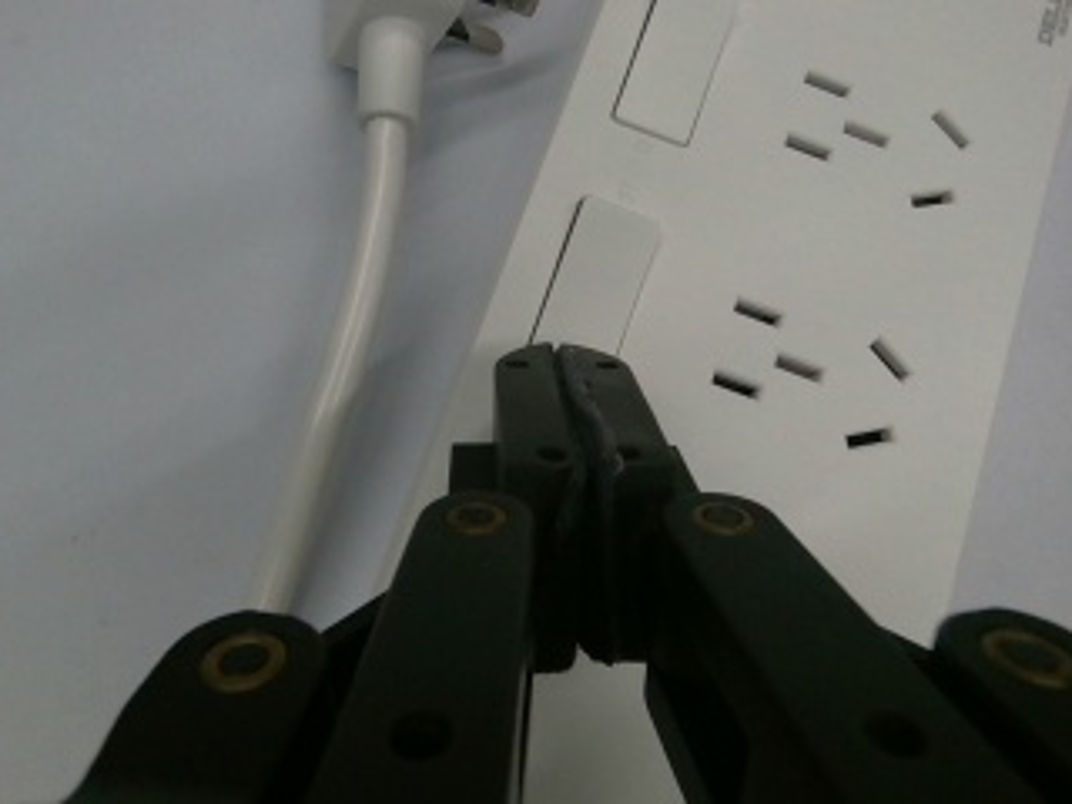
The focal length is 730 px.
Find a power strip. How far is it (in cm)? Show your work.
Pixel: (778, 226)
Opposite edges: (534, 191), (1008, 324)
Span in pixels = √((1008 − 534)² + (324 − 191)²) = 492 px
Actual span ≈ 8.1 cm
Distance = focal length × actual span / span in pixels = 730 × 8.1 / 492 = 12.0 cm
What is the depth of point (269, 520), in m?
0.128
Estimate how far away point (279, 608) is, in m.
0.114
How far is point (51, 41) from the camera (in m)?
0.138
